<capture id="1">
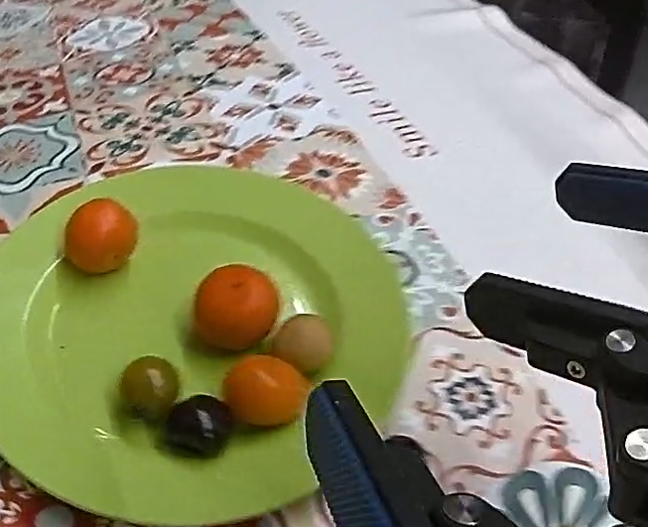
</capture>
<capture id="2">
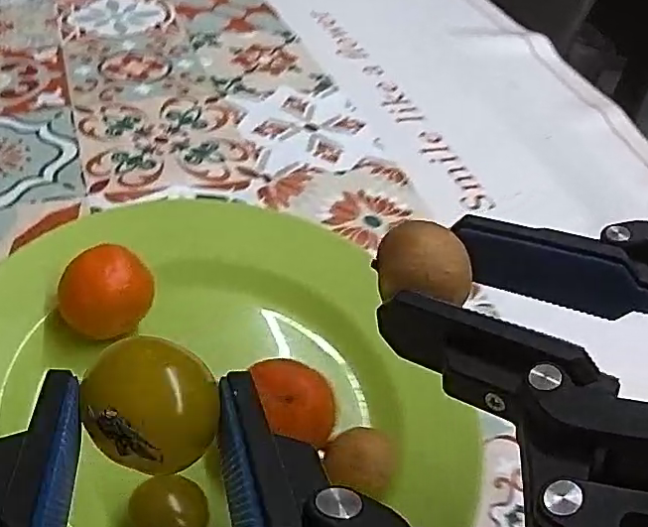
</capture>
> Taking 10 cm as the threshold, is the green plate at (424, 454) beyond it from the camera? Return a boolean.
True
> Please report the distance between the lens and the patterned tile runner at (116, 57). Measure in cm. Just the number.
41.8
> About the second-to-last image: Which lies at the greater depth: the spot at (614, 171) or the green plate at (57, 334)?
green plate at (57, 334)
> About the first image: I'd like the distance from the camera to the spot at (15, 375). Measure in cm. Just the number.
25.2
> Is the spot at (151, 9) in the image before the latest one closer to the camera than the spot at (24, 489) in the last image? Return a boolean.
False
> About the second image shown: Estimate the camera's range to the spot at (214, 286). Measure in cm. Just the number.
27.8
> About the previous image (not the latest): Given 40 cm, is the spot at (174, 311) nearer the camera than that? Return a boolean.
True
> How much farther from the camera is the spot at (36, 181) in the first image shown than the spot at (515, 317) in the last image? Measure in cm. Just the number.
5.2
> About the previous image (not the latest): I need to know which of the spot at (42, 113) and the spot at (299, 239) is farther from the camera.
spot at (42, 113)
